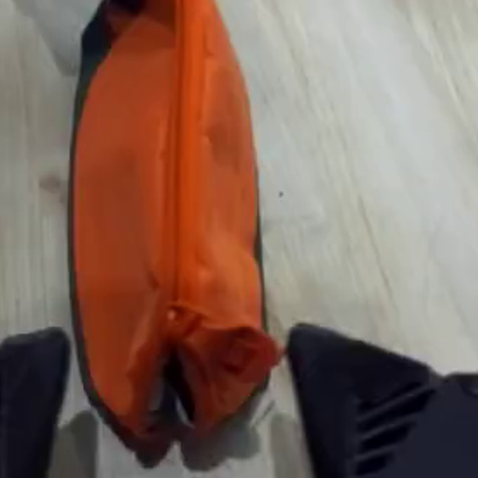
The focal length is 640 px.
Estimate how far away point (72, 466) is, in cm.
25.1
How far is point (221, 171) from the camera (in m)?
0.22
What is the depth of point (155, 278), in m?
0.20
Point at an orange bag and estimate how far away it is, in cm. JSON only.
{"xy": [164, 202], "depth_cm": 21.0}
